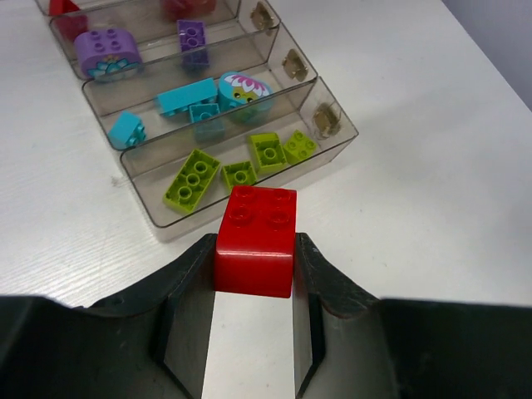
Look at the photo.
In the camera's view, should the gripper head left or right to get from the purple brick located at 105,51 to the lime green brick located at 193,180?
Answer: right
Put a dot at the midpoint of the purple brick located at 105,51 and the lime green brick located at 193,180: is the lime green brick located at 193,180 to the dot's right or left?
Answer: right
